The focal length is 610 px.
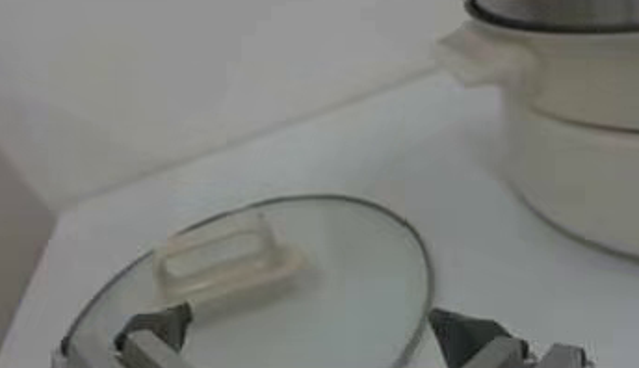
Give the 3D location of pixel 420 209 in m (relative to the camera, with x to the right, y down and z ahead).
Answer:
(0.078, 0.019, 0.484)

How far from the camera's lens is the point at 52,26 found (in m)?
0.621

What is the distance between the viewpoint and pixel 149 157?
701 millimetres

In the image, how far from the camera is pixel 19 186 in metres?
0.690

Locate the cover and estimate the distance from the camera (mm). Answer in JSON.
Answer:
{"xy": [249, 279], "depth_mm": 415}

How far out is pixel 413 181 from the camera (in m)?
0.520

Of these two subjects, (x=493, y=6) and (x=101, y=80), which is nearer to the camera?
(x=493, y=6)

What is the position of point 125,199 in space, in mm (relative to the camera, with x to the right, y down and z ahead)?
(-216, 17, 668)

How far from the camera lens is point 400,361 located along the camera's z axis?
35.5cm

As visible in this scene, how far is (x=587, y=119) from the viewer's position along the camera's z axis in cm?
33.7

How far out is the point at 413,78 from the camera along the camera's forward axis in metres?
0.710

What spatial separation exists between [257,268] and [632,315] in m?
0.226

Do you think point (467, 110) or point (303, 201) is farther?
point (467, 110)

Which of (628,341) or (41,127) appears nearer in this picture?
(628,341)

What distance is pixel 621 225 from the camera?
35.5cm

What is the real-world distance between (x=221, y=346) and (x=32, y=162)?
15.92 inches

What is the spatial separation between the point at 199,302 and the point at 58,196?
1.213 ft

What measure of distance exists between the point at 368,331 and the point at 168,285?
143 mm
